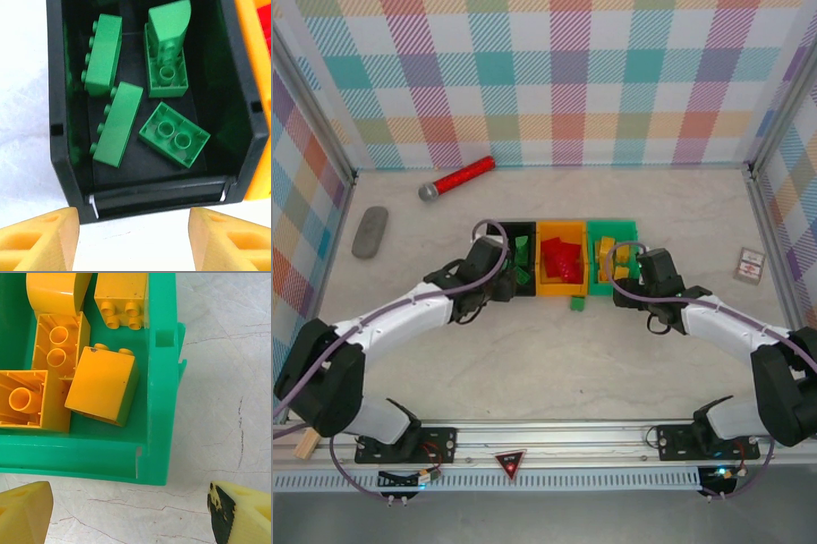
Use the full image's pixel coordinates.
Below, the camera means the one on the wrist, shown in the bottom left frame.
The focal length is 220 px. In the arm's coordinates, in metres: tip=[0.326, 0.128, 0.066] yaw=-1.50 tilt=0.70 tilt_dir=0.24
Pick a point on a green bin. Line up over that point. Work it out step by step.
Green bin: at (160, 414)
Spot straight below the gripper: (135, 486)
Offset right in the image ≈ 0.014 m
Offset up in the image ≈ 0.031 m
Image right, in the arm's axes = (cos(yaw), sin(yaw)) = (cos(-1.50), sin(-1.50)) = (0.071, -0.997)
Image up, in the arm's axes = (-sin(yaw), cos(yaw)) = (0.997, 0.071)
Move = offset right · image right + offset up · image up = 0.014 · (0.071, -0.997) + 0.031 · (0.997, 0.071) = (0.032, -0.012) m
New position = tip + move = (0.326, 0.128) + (0.032, -0.012) = (0.358, 0.116) m
Distance to move = √(0.032² + (-0.012)²) = 0.034 m
Lined up before the move (within 0.02 m)? 0.034 ≥ 0.02, so no
